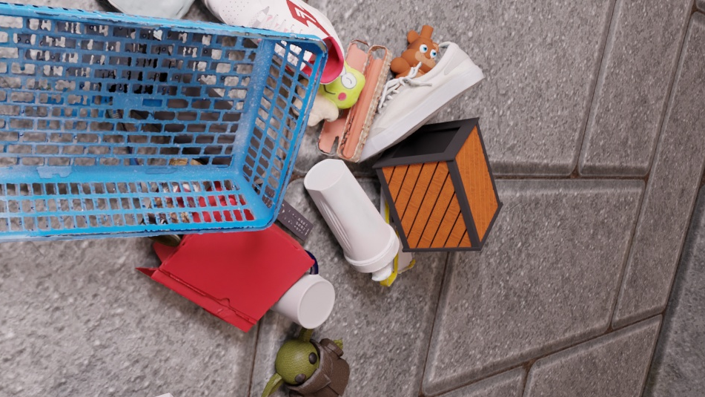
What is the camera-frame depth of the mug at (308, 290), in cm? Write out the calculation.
Edge pixels: (314, 258), (272, 310)
Physical size parallel to the image plane ~ 10.3 cm
Size in pixels = sqrt((314 - 272)**2 + (310 - 258)**2) = 67 px
Focal length ~ 680 px
Depth = focal length * physical size / size in pixels = 680 * 10.3 / 67 = 104.5 cm
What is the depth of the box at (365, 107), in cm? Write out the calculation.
Edge pixels: (375, 45), (338, 157)
Physical size parallel to the image plane ~ 18.4 cm
Size in pixels = sqrt((375 - 338)**2 + (157 - 45)**2) = 118 px
Depth = focal length * physical size / size in pixels = 680 * 18.4 / 118 = 106.0 cm
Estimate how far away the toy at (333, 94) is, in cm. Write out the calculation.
Edge pixels: (307, 122), (364, 75)
Physical size parallel to the image plane ~ 11.0 cm
Size in pixels = sqrt((364 - 307)**2 + (122 - 75)**2) = 74 px
Depth = focal length * physical size / size in pixels = 680 * 11.0 / 74 = 101.1 cm
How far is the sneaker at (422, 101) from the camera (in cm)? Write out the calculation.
Edge pixels: (359, 160), (479, 67)
Physical size parallel to the image plane ~ 24.1 cm
Size in pixels = sqrt((479 - 359)**2 + (160 - 67)**2) = 152 px
Depth = focal length * physical size / size in pixels = 680 * 24.1 / 152 = 107.8 cm
